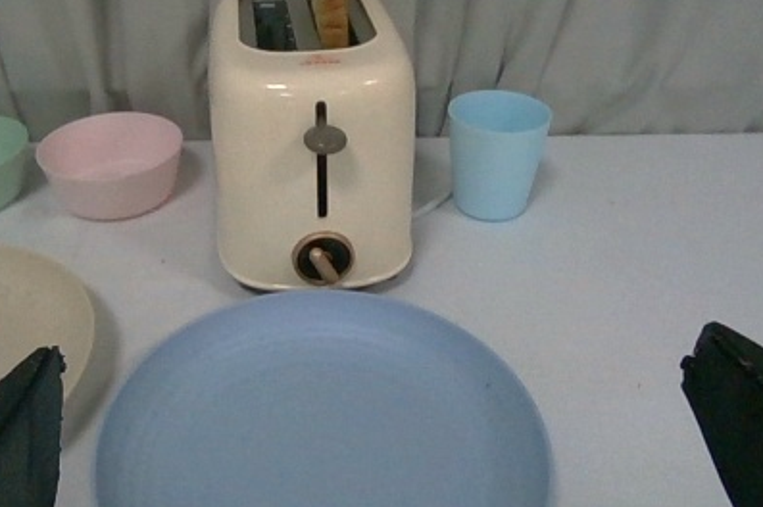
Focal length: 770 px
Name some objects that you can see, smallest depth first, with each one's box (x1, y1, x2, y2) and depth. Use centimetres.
light blue cup: [448, 90, 552, 221], 55.6 cm
pink bowl: [37, 111, 183, 221], 67.1 cm

